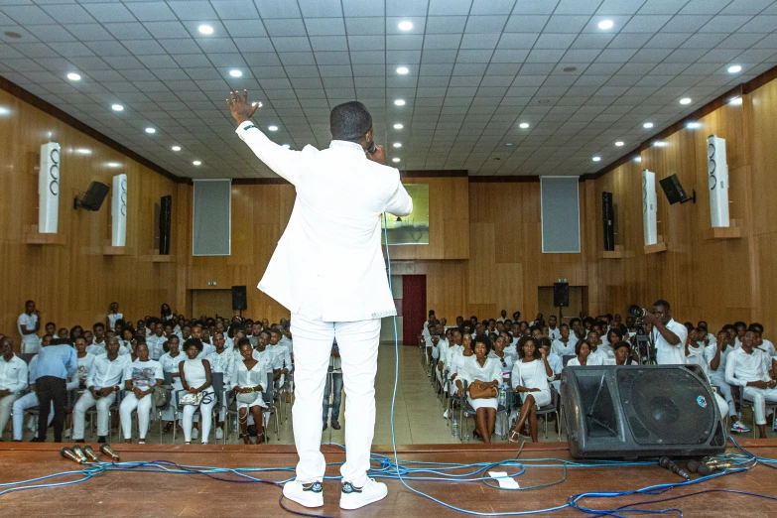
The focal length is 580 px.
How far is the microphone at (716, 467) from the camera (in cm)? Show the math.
Edges: (698, 467), (731, 466)
Physical size parallel to the image plane ≈ 15.2 cm
Apparent size = √((731 − 698)² + (467 − 466)²) = 33 px
Distance = focal length × physical size / apparent size = 580 × 15.2 / 33 = 267.2 cm
